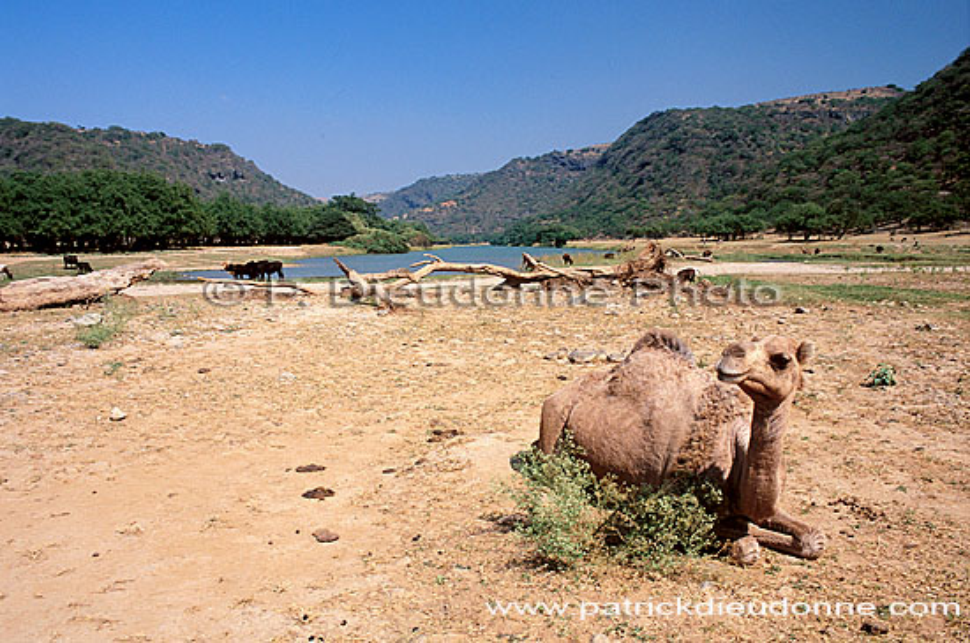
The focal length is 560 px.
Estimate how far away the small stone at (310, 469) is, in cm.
595.7
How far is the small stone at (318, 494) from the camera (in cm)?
536.1
